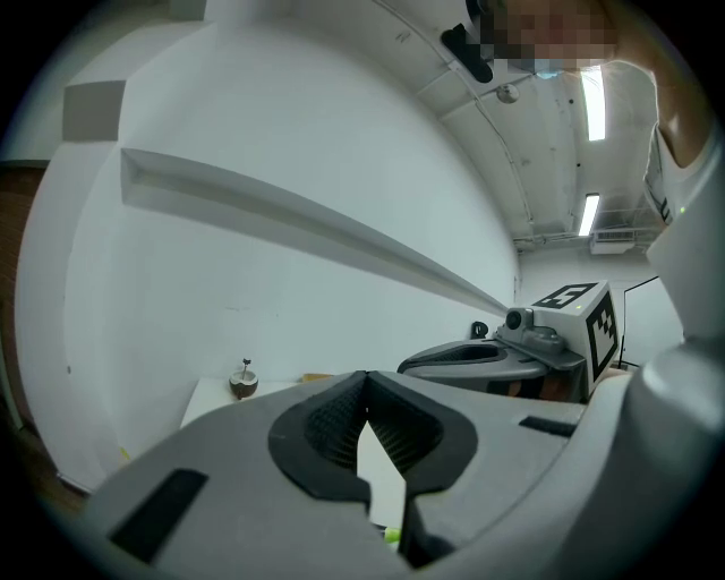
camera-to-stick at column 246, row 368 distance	57.5 cm
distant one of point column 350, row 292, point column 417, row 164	Point column 417, row 164
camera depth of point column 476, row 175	183.7 cm
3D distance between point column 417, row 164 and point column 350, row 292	99.1 cm
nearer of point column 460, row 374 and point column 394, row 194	Point column 460, row 374
